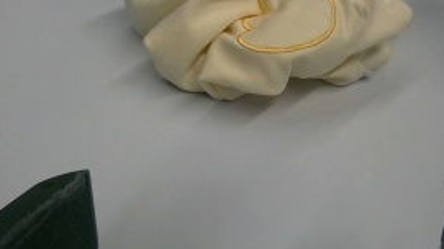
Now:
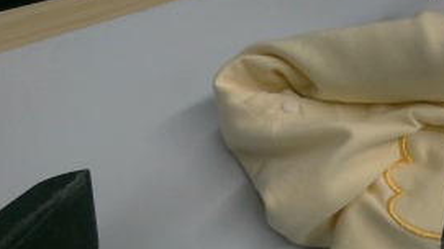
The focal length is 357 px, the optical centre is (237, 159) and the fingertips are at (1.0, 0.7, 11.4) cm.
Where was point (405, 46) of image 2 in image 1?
out of view
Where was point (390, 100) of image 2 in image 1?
out of view
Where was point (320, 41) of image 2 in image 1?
out of view
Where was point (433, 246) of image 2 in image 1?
[268, 58]
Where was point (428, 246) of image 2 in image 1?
[263, 58]
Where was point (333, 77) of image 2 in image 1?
out of view
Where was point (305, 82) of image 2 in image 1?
out of view
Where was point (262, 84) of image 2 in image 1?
out of view
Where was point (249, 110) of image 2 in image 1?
out of view
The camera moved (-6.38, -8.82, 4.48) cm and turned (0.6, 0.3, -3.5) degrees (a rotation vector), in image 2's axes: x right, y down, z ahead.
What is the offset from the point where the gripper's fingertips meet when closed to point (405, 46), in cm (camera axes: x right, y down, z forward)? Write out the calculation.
Same point in image 1: out of view, so can't triangulate
Estimated depth ~ 15.2 cm
Right of the camera = (x - centre x) * depth / focal length = (405 - 237) * 15.2 / 357 = 7.2 cm
Down from the camera = (y - centre y) * depth / focal length = (46 - 159) * 15.2 / 357 = -4.8 cm
Offset = (right, down, depth) - fingertips = (7.2, -4.8, 15.2) - (1.0, 0.7, 11.4) = (6.2, -5.5, 3.8) cm
Is that point where the fingertips would close? no
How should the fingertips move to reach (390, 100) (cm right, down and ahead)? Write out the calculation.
Same point in image 1: out of view, so can't triangulate
Estimated depth ~ 17.2 cm
Right of the camera = (x - centre x) * depth / focal length = (390 - 237) * 17.2 / 357 = 7.4 cm
Down from the camera = (y - centre y) * depth / focal length = (100 - 159) * 17.2 / 357 = -2.8 cm
Offset = (right, down, depth) - fingertips = (7.4, -2.8, 17.2) - (1.0, 0.7, 11.4) = (6.4, -3.5, 5.8) cm
Is that point where the fingertips would close? no
